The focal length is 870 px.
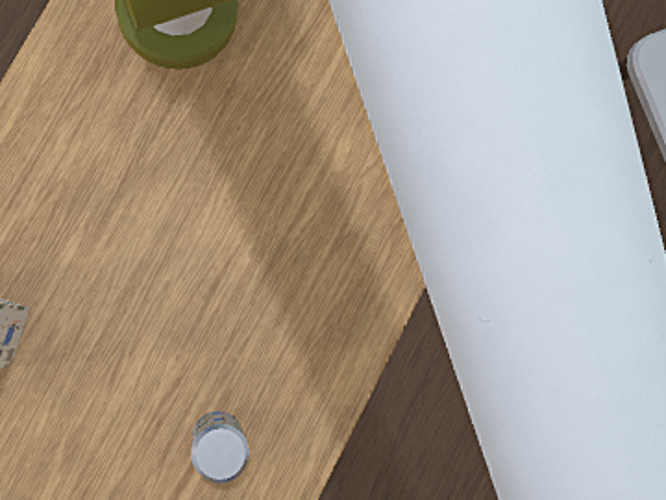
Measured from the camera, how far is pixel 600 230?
0.842ft

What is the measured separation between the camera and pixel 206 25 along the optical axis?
36.21 inches

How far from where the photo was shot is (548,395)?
0.273m

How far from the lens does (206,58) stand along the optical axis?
3.059ft

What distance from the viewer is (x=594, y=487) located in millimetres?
283

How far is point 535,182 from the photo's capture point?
0.249 metres

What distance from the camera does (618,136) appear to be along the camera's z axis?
0.846 ft

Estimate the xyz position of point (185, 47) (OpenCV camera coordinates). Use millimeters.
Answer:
(-157, -216, 914)

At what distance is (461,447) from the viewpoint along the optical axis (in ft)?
5.497

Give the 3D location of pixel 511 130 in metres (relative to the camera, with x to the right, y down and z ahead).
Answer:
(0.049, -0.033, 0.244)

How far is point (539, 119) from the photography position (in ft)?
0.798
